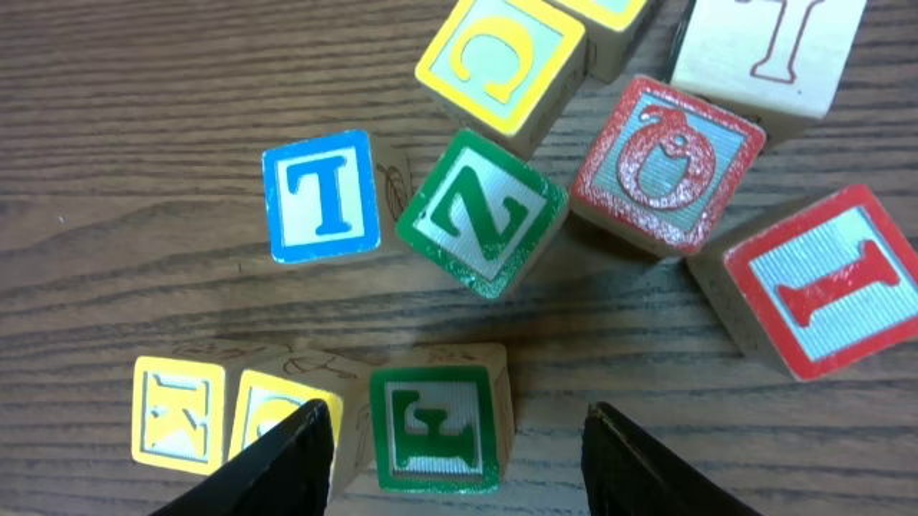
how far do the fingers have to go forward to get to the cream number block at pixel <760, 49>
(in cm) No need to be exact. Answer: Approx. 3 centimeters.
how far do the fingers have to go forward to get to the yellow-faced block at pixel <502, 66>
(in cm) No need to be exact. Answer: Approx. 4 centimeters.
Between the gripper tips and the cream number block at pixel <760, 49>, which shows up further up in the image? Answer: The cream number block at pixel <760, 49> is further up in the image.
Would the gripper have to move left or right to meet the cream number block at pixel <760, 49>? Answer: Right, I think.
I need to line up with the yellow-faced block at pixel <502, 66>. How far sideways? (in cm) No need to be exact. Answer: Maybe 1 centimeter to the right.
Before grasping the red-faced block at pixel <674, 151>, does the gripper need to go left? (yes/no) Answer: No.
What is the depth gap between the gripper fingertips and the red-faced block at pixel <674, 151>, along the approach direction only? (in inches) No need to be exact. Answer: I'd say 1 inch.
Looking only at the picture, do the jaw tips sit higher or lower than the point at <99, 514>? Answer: In the picture, the jaw tips appear higher than the point at <99, 514>.
